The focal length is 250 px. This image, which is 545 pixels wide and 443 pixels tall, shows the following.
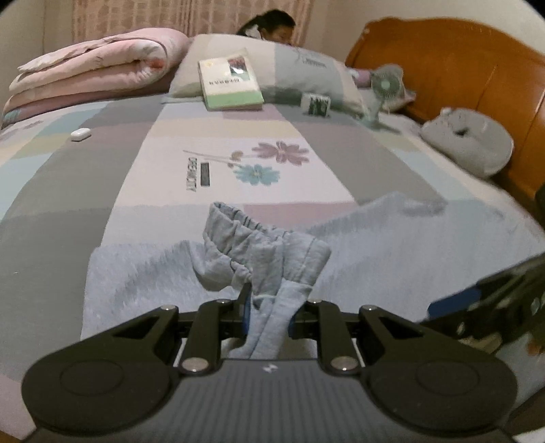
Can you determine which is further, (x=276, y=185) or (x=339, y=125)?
(x=339, y=125)

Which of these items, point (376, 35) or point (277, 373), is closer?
point (277, 373)

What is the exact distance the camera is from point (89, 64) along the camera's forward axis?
61.7 cm

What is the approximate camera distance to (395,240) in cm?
30.3

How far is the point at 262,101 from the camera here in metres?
0.69

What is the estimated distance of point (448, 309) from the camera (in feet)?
0.62

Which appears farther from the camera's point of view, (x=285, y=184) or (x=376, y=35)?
(x=376, y=35)

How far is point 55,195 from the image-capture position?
0.29 meters

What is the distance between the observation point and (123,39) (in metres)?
0.62

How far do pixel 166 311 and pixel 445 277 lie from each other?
0.32m

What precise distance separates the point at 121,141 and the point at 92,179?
15.8 cm

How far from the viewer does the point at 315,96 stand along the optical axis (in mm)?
684

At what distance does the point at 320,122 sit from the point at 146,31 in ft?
2.71

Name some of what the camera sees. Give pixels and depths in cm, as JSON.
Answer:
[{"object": "folded pink quilt", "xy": [95, 71], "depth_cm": 66.0}, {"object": "pillow", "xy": [290, 71], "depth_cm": 73.7}, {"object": "small fan", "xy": [384, 88], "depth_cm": 66.4}, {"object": "grey cushion", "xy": [470, 140], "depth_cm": 62.2}, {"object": "white case", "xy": [80, 133], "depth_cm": 44.3}, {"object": "patchwork cover", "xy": [252, 164], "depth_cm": 43.1}]

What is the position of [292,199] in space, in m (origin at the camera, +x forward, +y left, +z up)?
(0.361, -0.033, 0.044)

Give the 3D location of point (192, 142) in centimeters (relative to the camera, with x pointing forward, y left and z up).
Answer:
(46.8, 15.3, 17.3)

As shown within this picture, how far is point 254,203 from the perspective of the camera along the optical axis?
13.44 inches

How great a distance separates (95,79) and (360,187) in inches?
39.65
